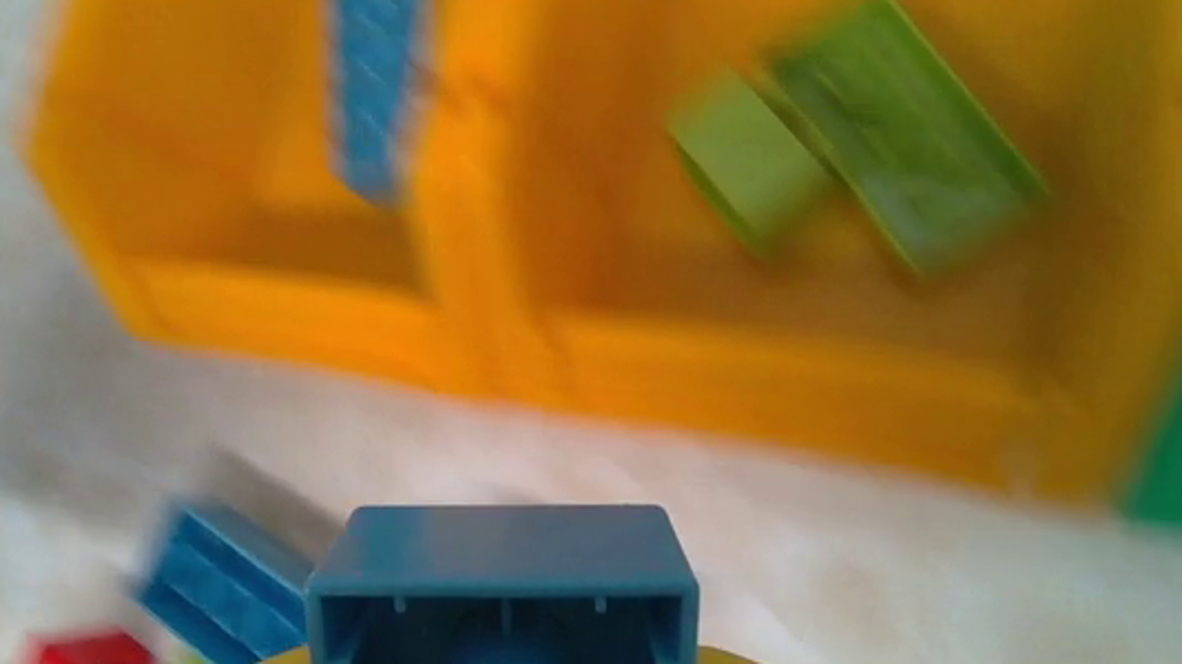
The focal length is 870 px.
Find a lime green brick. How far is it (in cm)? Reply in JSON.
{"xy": [753, 169], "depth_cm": 18.5}
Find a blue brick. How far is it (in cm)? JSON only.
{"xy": [507, 647], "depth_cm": 7.3}
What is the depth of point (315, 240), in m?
0.27
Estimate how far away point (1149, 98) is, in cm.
12.8
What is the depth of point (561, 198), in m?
0.19
